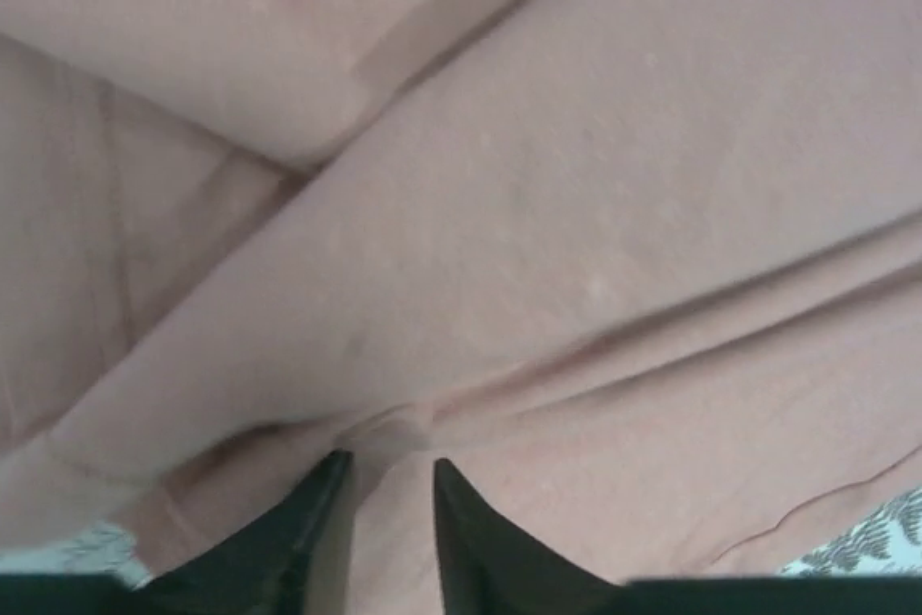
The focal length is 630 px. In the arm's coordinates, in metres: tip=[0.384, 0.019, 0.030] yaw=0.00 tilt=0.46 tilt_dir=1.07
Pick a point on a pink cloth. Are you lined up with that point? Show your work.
Pink cloth: at (588, 250)
Going straight down, the gripper lands at: (379, 446)
Error right in the image ≈ 0.044 m
Error up in the image ≈ 0.049 m
Image right, in the arm's axes = (cos(yaw), sin(yaw)) = (cos(0.00), sin(0.00)) = (1.000, 0.000)
Image up, in the arm's axes = (-sin(yaw), cos(yaw)) = (0.000, 1.000)
Move = error right · image right + error up · image up = 0.044 · (1.000, 0.000) + 0.049 · (0.000, 1.000) = (0.044, 0.049) m
Goal = tip + move = (0.384, 0.019) + (0.044, 0.049) = (0.428, 0.068) m
Distance to move = √(0.044² + 0.049²) = 0.066 m
Lined up (within 0.02 m)? 0.066 ≥ 0.02, so no
